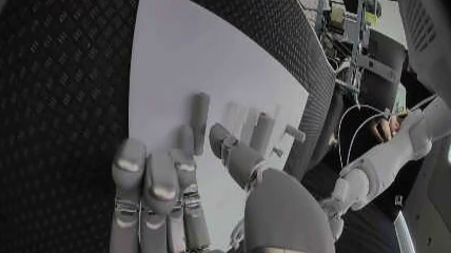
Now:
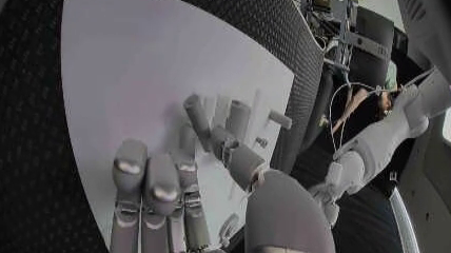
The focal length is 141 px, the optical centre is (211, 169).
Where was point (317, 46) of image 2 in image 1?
[329, 67]
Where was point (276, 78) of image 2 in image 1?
[291, 94]
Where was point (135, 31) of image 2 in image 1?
[190, 39]
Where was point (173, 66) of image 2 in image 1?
[216, 75]
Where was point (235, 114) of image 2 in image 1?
[261, 124]
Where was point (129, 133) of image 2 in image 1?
[174, 125]
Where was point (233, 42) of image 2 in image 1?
[261, 61]
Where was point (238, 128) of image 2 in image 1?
[262, 135]
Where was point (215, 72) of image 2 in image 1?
[246, 85]
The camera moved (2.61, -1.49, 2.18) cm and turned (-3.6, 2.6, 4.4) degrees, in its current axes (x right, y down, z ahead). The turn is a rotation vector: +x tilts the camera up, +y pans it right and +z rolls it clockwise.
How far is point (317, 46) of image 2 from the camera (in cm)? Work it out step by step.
In image 1: (329, 67)
Lens distortion: too large to triangulate
Estimated depth ~ 35.0 cm
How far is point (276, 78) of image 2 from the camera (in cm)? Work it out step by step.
In image 1: (291, 94)
Lens distortion: too large to triangulate
Estimated depth ~ 23.3 cm
